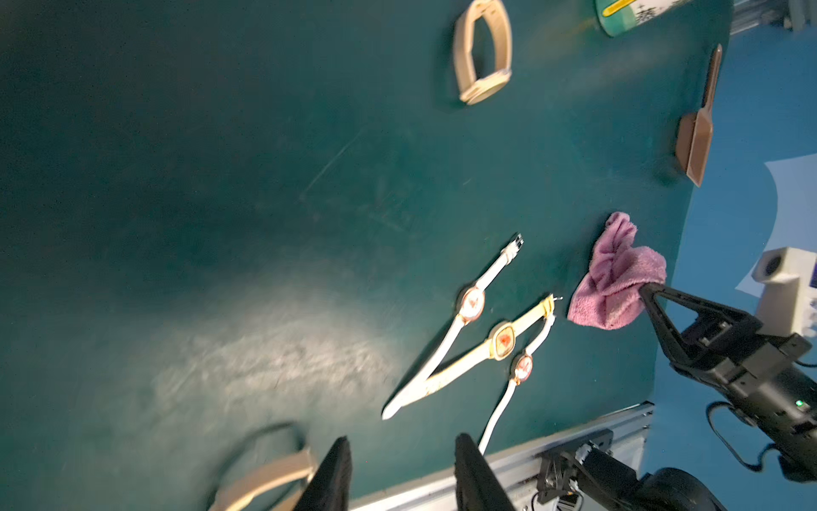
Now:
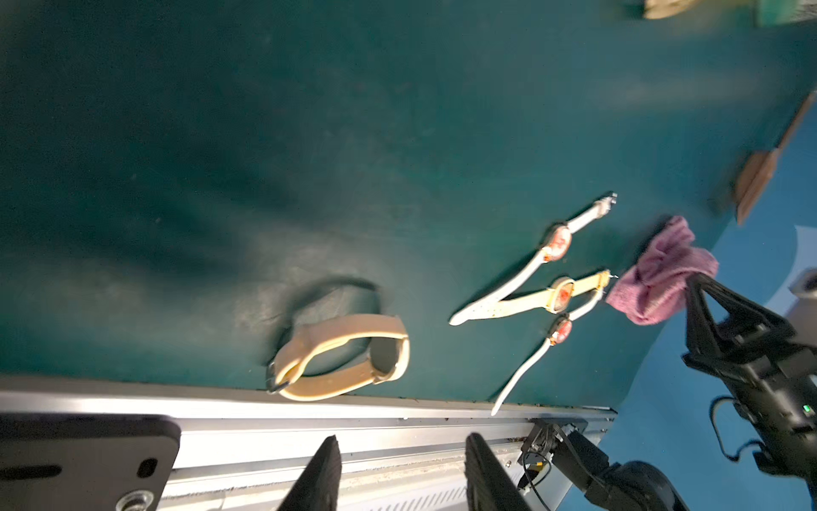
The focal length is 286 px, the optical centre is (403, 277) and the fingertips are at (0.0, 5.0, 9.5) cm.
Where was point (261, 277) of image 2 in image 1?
[171, 465]
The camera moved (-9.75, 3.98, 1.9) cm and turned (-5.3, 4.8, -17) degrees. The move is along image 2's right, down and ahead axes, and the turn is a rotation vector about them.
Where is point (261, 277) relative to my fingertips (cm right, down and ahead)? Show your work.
Match in image 1: (171, 465)
Lens distortion: small
Without the rotation = (171, 465) rotated by (5.3, -4.8, 17) degrees = (96, 363)
Disparity in x = 96 - 261 = -165 px
Pixels from centre = 96 - 403 = -307 px
Depth = (focal length · move right - pixels from centre · move ahead) / disparity = (286 · (-9.75) - (-307) · 1.9) / (-165) = (-2788.5 - (-583.3)) / (-165) = -2205.2 / (-165) = 13.4 cm
Right of the camera = (x - centre x) · depth / focal length = (261 - 403) · 13.4 / 286 = -6.7 cm
Down from the camera = (y - centre y) · depth / focal length = (277 - 277) · 13.4 / 286 = 0.0 cm
From the fingertips = (right, down, depth) - fingertips = (-6.7, 0.0, 13.4) - (0.0, 5.0, 9.5) = (-6.7, -5.0, 3.9) cm
If I closed now, would that point be between the fingertips? no
